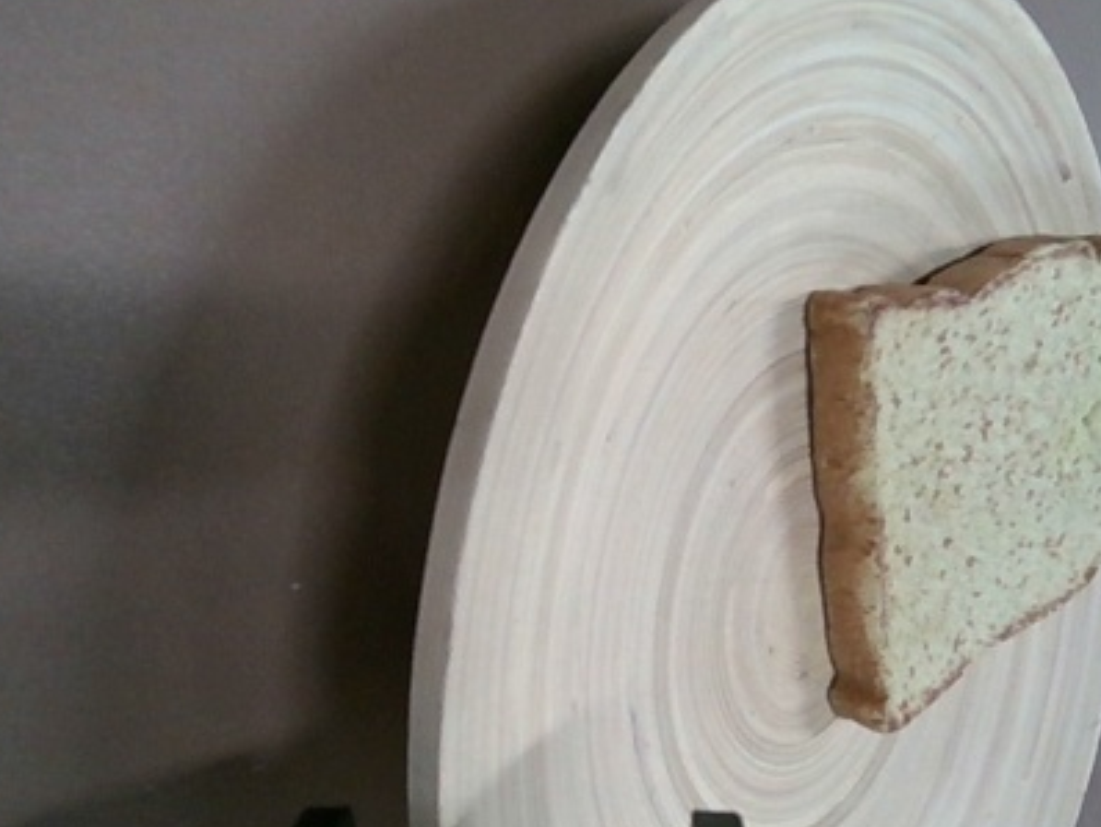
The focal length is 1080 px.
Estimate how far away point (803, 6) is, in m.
0.200
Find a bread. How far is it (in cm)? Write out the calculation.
Position in the image: (994, 399)
Edges: (987, 249), (1009, 635)
Apparent size = √((1009 - 987)² + (635 - 249)²) = 387 px
True size ≈ 11.0 cm
Depth = focal length × true size / apparent size = 1080 × 11.0 / 387 = 30.7 cm
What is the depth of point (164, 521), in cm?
16.8
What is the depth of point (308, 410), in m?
0.184
